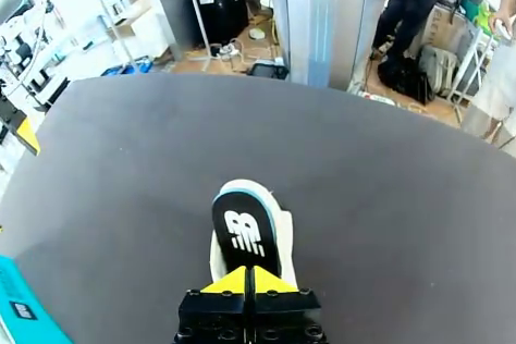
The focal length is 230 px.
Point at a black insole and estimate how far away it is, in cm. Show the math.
Position in the image: (244, 231)
Edges: (217, 241), (272, 230)
Size in the image = √((272 - 217)² + (241 - 230)²) = 56 px
Actual size ≈ 5.8 cm
Distance = focal length · actual size / size in the image = 230 · 5.8 / 56 = 23.8 cm
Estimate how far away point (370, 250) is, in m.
0.276
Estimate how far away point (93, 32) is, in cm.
276.0
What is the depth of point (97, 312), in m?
0.275
